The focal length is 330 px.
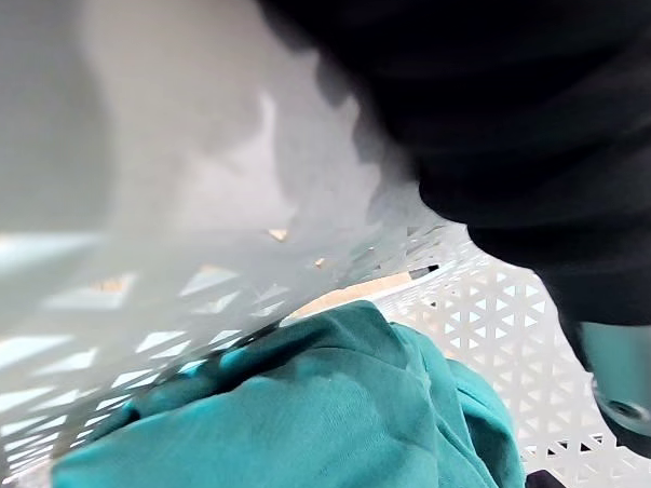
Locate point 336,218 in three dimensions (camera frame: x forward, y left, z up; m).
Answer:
(0.072, -0.002, 0.005)

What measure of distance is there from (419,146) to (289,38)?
0.029 m

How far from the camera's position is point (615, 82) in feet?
0.130

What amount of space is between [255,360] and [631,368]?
0.094m

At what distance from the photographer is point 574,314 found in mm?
66

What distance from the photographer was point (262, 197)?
2.27 inches

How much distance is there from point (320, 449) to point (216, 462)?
2.7cm

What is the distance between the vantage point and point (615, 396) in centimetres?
6.9

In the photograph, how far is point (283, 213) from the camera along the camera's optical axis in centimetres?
6.1

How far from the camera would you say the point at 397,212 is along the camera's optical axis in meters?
0.084

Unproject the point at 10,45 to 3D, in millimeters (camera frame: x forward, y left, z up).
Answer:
(30, 28, 17)

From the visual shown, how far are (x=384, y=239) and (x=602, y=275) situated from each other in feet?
0.175

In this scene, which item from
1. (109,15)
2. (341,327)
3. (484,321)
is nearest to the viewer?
(109,15)

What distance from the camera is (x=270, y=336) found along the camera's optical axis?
0.110 m

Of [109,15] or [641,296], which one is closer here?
[109,15]

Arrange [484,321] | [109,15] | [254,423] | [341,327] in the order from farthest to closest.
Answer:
[484,321]
[341,327]
[254,423]
[109,15]

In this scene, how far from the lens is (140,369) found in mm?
74

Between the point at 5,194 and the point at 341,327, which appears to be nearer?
the point at 5,194

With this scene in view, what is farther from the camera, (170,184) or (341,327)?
(341,327)

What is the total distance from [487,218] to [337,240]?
3.4 centimetres

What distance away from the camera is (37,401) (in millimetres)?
61

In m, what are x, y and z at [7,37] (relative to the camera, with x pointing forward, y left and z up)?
(0.029, 0.028, 0.018)

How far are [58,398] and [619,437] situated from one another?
13.5 centimetres
